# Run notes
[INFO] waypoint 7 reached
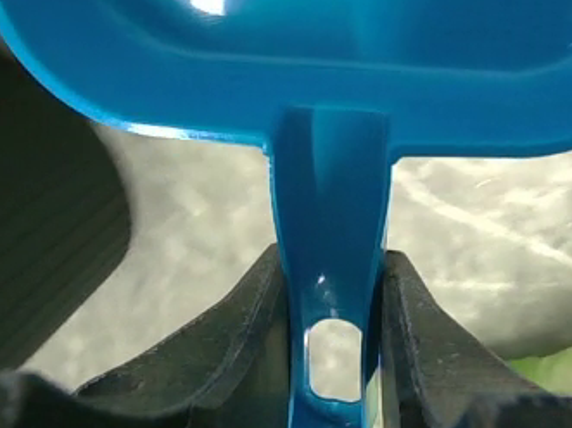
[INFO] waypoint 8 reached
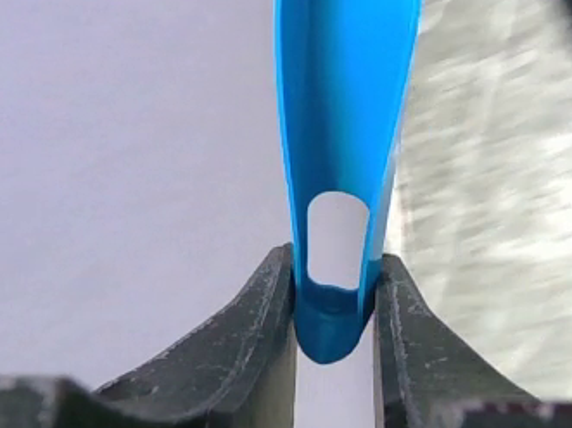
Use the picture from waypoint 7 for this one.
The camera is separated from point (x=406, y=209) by 37 centimeters.
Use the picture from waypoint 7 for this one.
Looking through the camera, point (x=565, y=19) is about 11 centimeters away.
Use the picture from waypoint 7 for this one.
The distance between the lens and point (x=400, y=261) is 13 centimeters.
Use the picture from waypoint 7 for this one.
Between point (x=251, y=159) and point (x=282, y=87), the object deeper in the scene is point (x=251, y=159).
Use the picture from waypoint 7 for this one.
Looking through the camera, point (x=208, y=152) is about 41 centimeters away.
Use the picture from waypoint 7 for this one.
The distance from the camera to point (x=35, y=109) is 41 centimeters.
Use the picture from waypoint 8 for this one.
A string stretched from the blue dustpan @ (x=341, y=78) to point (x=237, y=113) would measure 34 centimeters.
